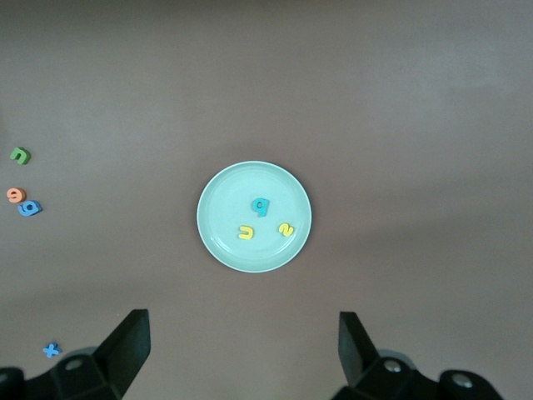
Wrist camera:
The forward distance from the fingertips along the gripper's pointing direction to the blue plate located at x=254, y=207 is 41.8 centimetres.
